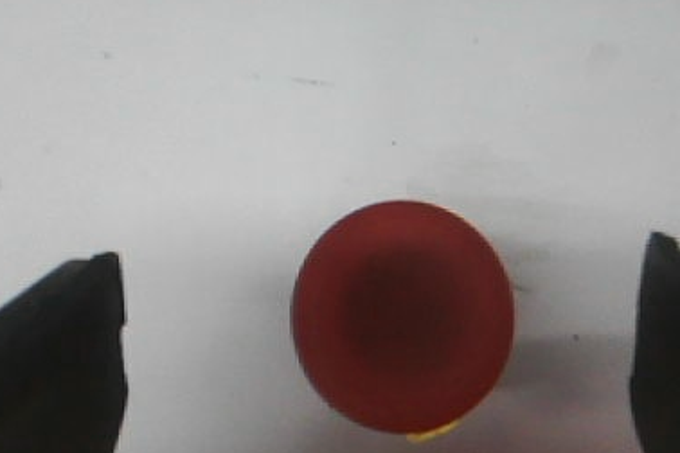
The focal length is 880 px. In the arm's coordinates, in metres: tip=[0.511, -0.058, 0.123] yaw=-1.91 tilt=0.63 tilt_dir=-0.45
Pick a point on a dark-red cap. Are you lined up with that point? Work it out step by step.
Dark-red cap: pixel (403, 315)
Spot straight below the gripper: (357, 361)
Gap right in the image ≈ 0.007 m
Gap up in the image ≈ 0.008 m
Image right, in the arm's axes = (cos(yaw), sin(yaw)) = (cos(-1.91), sin(-1.91)) = (-0.333, -0.943)
Image up, in the arm's axes = (-sin(yaw), cos(yaw)) = (0.943, -0.333)
Move = gap right × image right + gap up × image up = 0.007 × (-0.333, -0.943) + 0.008 × (0.943, -0.333) = (0.005, -0.009) m
Goal = tip + move = (0.511, -0.058) + (0.005, -0.009) = (0.516, -0.067) m
Length of the move = √(0.005² + (-0.009)²) = 0.010 m
Lined up (within 0.02 m)? 0.010 < 0.02, so yes
